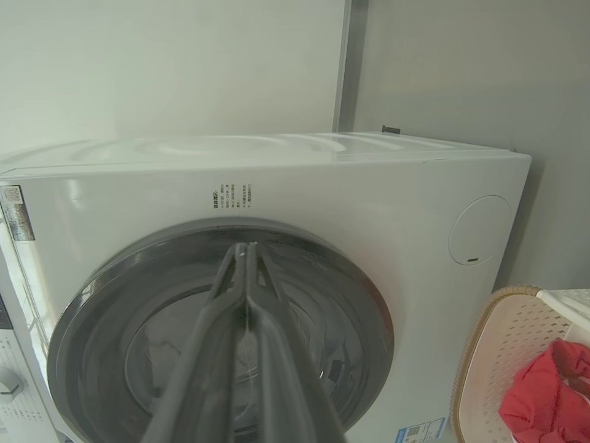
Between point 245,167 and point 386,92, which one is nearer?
point 245,167

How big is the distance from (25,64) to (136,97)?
293 millimetres

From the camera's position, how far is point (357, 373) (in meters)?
0.505

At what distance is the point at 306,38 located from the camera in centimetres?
90.3

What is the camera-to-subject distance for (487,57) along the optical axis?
57.1cm

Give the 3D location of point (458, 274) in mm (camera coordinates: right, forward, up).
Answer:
(261, 505, -86)

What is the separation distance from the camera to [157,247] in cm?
34.6

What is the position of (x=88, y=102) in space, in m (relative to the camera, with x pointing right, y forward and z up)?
(-0.583, 0.811, 0.341)

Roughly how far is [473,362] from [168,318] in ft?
1.498

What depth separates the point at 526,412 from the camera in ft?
1.319

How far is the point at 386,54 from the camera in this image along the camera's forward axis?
886 millimetres

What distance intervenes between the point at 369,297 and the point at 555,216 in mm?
300

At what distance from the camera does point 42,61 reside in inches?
29.34

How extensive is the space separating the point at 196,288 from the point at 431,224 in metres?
0.347

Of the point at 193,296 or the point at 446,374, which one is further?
the point at 446,374

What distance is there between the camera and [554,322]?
16.91 inches

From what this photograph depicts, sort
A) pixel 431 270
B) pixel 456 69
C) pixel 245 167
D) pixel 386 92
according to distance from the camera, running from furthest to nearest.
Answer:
1. pixel 386 92
2. pixel 456 69
3. pixel 431 270
4. pixel 245 167

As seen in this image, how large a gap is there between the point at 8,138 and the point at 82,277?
0.764 m

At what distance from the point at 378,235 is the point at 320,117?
0.667m

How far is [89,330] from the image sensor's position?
35.1cm

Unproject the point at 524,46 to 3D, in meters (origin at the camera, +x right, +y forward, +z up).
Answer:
(0.353, 0.504, 0.269)

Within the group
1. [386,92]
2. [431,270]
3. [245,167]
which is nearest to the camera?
[245,167]

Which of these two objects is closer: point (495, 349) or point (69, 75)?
point (495, 349)
